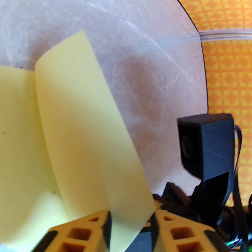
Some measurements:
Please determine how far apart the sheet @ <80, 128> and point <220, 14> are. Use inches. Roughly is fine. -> 25 inches.
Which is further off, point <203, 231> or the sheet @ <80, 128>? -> The sheet @ <80, 128>.
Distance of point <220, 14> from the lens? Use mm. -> 398 millimeters.
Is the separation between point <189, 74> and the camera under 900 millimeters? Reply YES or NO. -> YES.
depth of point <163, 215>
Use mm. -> 77 millimeters.
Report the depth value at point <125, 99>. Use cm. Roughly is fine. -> 16 centimeters.
